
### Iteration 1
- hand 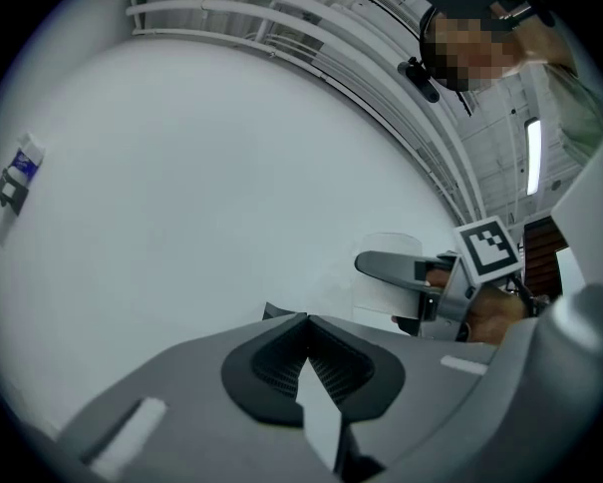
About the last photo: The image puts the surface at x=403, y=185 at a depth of 92.6 cm.
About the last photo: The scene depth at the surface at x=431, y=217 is 104.6 cm.

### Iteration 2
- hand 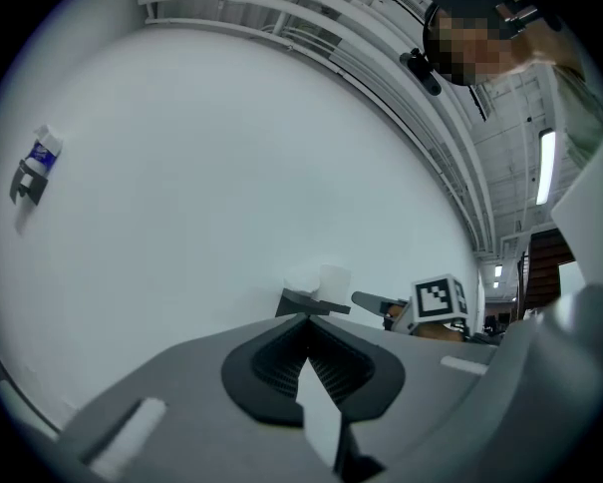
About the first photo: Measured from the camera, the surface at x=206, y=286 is 29.8 cm away.
